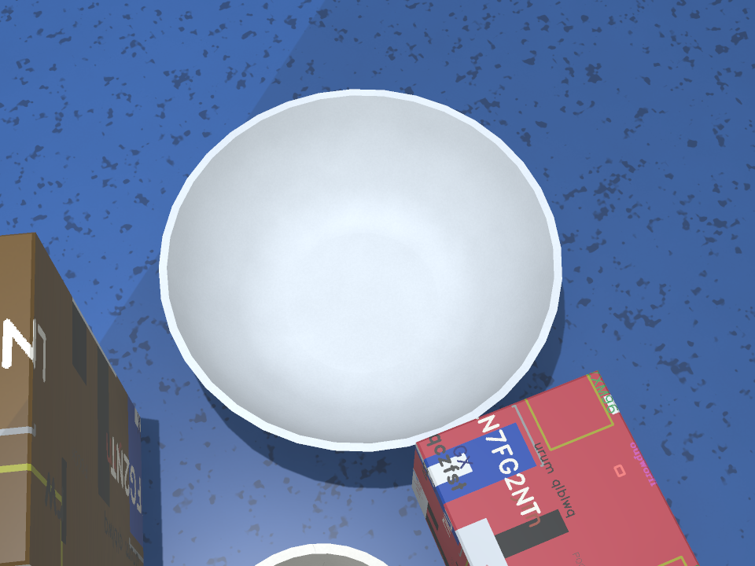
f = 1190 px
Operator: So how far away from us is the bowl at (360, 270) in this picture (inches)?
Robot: 19.2
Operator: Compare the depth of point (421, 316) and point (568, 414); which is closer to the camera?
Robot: point (568, 414)
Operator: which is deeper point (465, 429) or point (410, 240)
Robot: point (410, 240)
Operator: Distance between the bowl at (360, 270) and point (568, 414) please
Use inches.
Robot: 4.8
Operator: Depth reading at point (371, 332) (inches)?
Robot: 18.7
